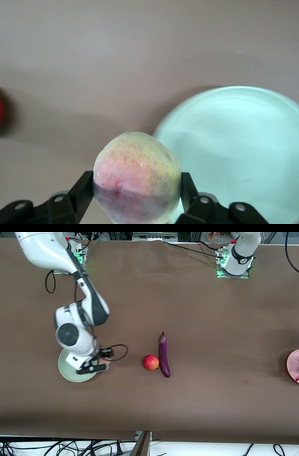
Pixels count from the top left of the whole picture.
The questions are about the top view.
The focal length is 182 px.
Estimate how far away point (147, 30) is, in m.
0.240
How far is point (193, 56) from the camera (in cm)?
24.2
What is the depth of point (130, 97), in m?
0.256
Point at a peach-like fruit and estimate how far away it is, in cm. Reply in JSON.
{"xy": [137, 175], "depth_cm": 12.5}
